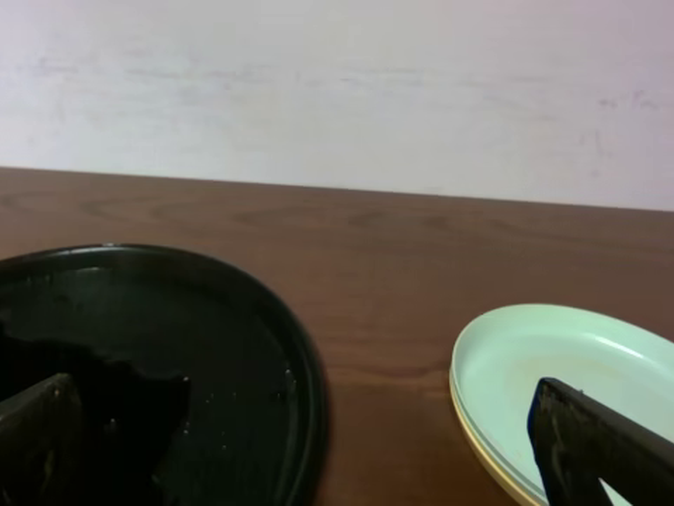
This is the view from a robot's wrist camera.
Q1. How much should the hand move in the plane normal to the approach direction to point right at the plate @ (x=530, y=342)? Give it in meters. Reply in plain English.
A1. Shift 0.17 metres to the right and 0.13 metres down.

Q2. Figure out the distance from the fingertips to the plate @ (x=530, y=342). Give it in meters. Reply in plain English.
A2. 0.30 metres from the fingertips.

